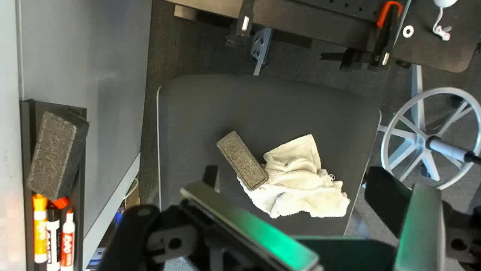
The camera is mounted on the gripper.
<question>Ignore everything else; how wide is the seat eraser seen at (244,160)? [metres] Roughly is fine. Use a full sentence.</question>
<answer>A grasp on the seat eraser seen at (244,160) requires a jaw opening of about 0.05 meters.</answer>
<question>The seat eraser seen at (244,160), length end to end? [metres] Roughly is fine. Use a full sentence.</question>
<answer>The maximum extent of the seat eraser seen at (244,160) is roughly 0.13 meters.</answer>
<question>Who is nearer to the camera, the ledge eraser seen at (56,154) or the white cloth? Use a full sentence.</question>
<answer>Between the ledge eraser seen at (56,154) and the white cloth, the one more in the foreground is the ledge eraser.</answer>
